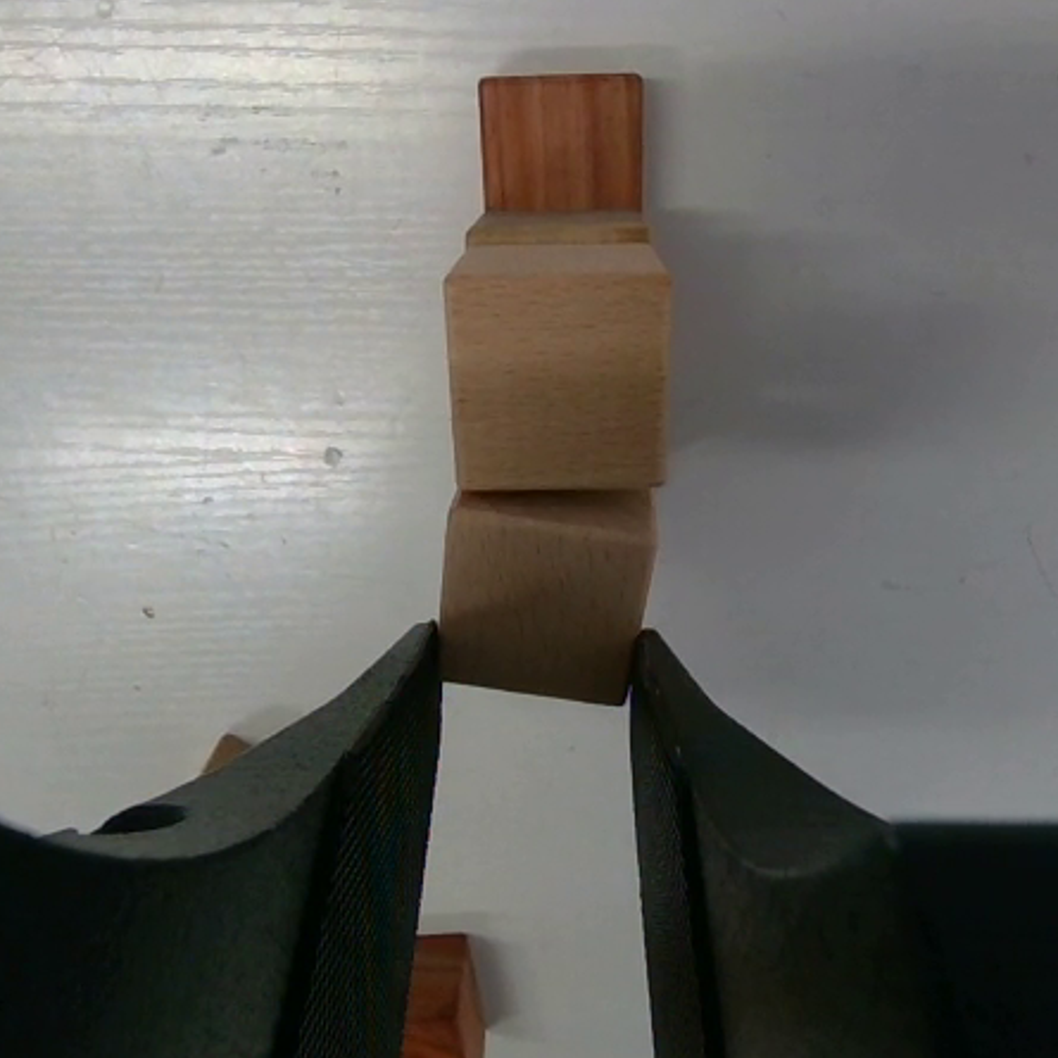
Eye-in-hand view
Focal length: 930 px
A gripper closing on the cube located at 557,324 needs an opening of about 1.1 inches.
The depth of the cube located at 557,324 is 4.9 inches.
